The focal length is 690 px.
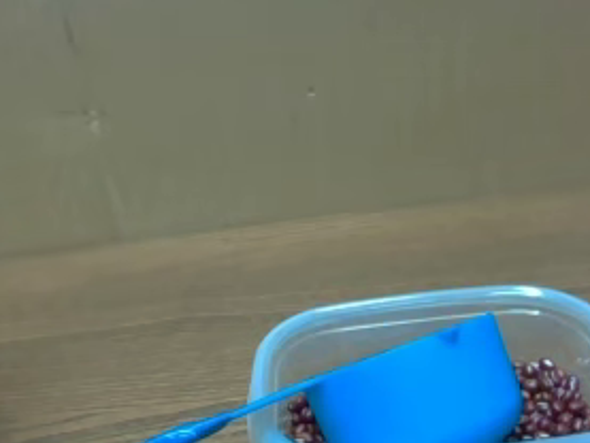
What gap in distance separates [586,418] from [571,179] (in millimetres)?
355

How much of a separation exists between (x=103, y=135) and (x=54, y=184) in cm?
6.8

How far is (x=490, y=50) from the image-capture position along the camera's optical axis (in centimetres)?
57.1

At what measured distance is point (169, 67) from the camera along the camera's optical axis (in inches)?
22.66

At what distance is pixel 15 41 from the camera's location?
0.565 metres

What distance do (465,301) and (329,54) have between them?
0.294 meters

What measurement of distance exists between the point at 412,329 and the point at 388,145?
288 mm

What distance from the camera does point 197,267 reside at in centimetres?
56.6

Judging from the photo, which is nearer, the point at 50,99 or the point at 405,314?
the point at 405,314

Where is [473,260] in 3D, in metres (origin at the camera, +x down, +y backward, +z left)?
(0.030, -0.522, -0.131)

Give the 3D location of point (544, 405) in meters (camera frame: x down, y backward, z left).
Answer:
(0.082, -0.313, -0.111)

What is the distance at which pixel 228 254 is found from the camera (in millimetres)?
580

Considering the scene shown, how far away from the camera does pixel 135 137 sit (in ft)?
1.965

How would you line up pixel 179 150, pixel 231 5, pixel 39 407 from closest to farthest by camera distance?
1. pixel 39 407
2. pixel 231 5
3. pixel 179 150

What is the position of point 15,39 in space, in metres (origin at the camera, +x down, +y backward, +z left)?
(-0.152, -0.564, 0.233)

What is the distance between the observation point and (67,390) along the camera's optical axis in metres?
0.429

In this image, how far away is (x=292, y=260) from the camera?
55.8 centimetres

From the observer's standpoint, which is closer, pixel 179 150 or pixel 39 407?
pixel 39 407

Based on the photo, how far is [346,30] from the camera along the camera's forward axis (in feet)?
1.853

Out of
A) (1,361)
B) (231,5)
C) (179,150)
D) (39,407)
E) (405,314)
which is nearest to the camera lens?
(405,314)

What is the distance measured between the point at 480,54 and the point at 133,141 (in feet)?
0.978

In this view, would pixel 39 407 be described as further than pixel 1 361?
No

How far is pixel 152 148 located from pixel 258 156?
94 mm
